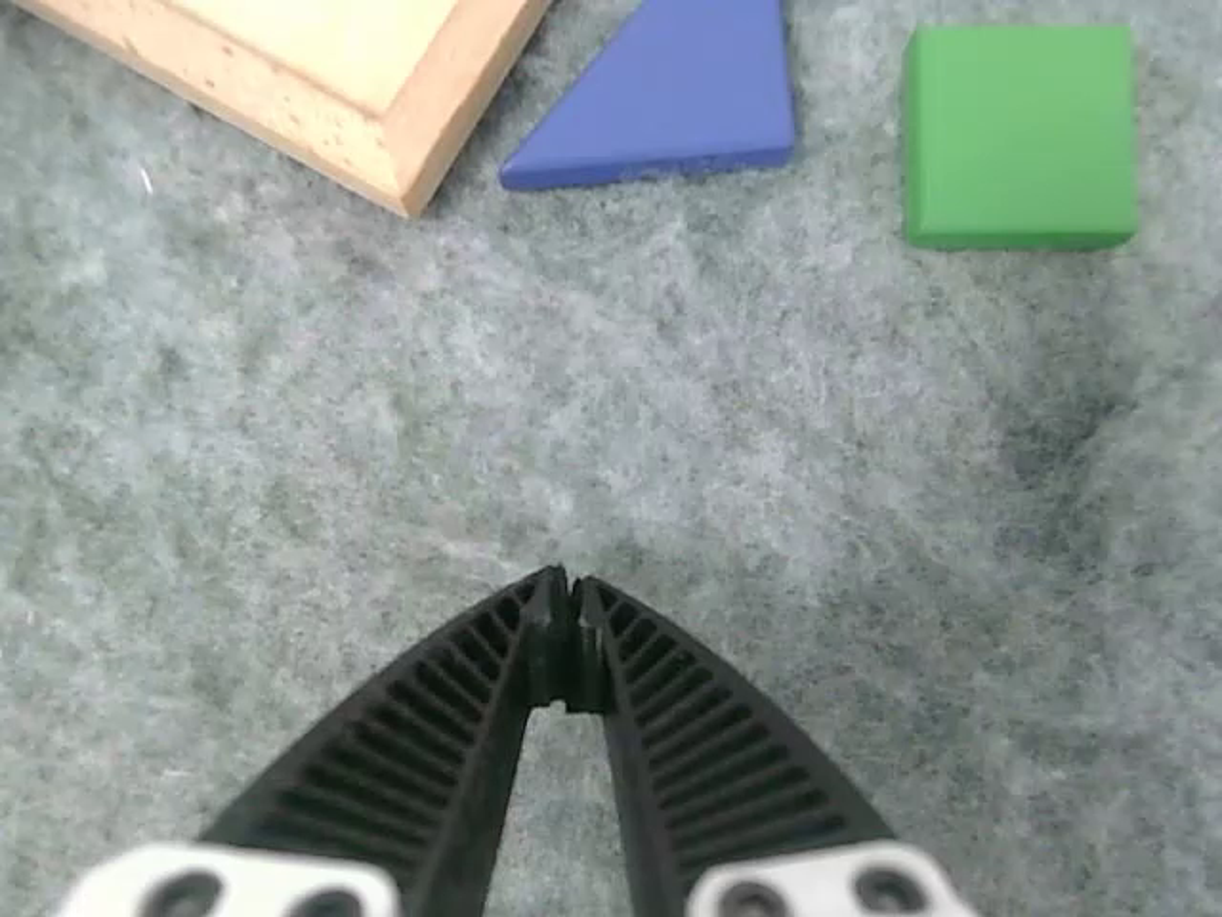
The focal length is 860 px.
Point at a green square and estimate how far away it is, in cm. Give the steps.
Pixel: (1016, 109)
Endpoints: (905, 137), (1133, 137)
Apparent size = 1133 - 905 = 228 px
Physical size ~ 3.7 cm
Distance = focal length * physical size / apparent size = 860 * 3.7 / 228 = 14.0 cm
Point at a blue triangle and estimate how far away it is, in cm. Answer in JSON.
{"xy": [684, 94], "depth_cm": 14.2}
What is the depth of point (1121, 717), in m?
0.14
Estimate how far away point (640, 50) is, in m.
0.14
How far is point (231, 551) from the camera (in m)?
0.14
